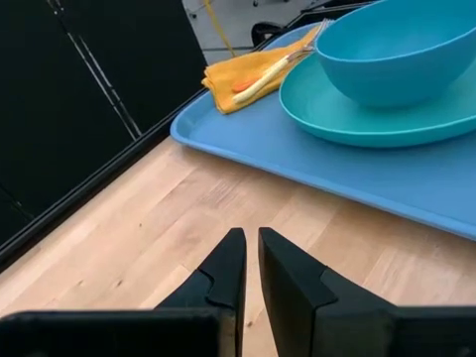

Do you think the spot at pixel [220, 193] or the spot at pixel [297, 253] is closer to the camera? spot at pixel [297, 253]
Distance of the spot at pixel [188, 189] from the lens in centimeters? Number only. 37.2
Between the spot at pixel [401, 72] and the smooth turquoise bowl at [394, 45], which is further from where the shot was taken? smooth turquoise bowl at [394, 45]
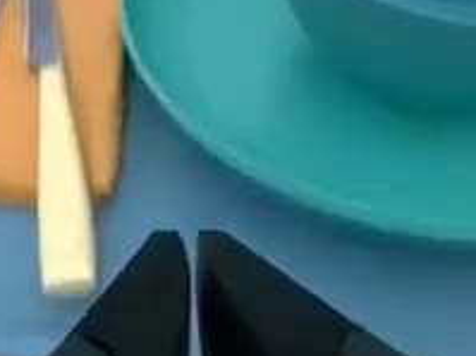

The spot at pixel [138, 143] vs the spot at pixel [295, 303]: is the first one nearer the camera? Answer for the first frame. no
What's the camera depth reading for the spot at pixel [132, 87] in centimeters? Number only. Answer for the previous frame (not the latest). 216.0
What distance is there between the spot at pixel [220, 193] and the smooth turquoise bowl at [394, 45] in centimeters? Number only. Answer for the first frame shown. 25.4
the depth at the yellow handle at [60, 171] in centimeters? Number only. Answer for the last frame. 27.5
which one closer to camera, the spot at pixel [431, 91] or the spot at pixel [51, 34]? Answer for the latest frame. spot at pixel [431, 91]
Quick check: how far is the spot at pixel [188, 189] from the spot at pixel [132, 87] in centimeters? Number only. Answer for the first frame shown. 201.1
